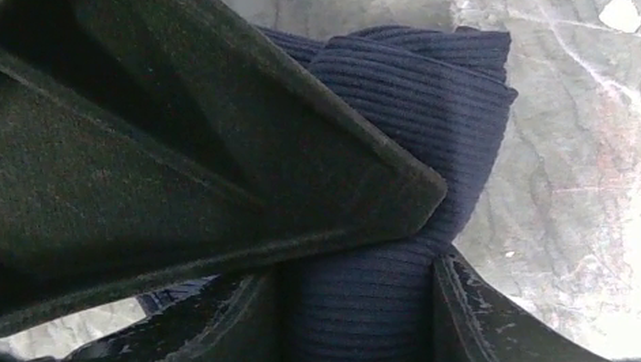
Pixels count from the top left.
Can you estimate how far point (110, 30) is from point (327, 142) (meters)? 0.038 m.
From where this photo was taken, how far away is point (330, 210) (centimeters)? 11.0 cm.
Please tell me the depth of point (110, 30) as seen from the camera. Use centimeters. 8.8 cm.
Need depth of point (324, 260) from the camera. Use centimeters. 11.8 cm.
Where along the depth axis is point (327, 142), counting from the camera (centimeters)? 10.4 cm.
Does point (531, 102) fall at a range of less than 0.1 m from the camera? No.
